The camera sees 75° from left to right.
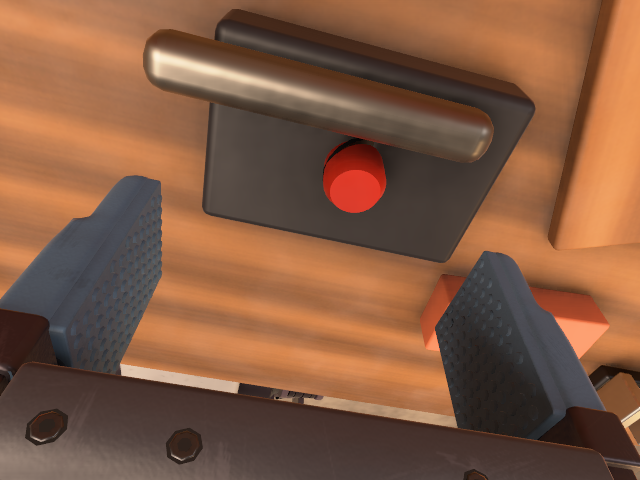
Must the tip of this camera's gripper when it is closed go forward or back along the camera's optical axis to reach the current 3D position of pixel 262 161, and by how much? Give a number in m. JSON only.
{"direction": "forward", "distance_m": 0.051}

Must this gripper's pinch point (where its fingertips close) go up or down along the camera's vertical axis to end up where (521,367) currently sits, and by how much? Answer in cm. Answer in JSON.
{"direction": "down", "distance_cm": 2.3}

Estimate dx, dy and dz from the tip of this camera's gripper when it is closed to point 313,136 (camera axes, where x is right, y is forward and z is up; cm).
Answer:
(-0.1, 4.3, 5.1)

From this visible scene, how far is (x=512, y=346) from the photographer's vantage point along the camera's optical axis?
10.3 cm

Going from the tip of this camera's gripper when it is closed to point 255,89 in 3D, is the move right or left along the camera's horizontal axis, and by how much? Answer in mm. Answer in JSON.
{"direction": "left", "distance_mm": 21}

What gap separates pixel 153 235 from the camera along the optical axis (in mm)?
117

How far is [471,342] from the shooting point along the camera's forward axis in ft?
0.398

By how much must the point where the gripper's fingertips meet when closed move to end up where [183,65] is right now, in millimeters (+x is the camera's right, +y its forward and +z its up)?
(-44, 8, 65)

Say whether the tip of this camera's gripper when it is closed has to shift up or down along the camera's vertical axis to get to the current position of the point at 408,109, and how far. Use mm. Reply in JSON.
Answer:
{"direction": "up", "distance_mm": 54}

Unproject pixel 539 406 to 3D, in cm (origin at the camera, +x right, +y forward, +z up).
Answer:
(4.7, 8.9, -3.6)

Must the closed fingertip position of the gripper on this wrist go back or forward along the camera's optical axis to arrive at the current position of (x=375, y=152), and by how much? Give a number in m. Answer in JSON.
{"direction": "forward", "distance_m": 0.042}

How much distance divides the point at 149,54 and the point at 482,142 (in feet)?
0.394

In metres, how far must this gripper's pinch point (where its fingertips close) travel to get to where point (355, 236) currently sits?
0.079

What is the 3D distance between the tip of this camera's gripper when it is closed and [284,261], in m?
0.127

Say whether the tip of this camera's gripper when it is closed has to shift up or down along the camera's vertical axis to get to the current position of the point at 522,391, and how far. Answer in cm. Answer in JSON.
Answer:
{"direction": "down", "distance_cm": 2.8}

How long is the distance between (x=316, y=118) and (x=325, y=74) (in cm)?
1.5

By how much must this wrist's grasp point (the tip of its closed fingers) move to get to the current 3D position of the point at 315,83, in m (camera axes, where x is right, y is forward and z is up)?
(0.000, 0.012, 0.061)

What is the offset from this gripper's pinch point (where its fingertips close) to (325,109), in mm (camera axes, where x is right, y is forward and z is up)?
(3, 15, 53)

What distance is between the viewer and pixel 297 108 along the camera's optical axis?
0.147 m

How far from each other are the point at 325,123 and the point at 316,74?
0.017 metres
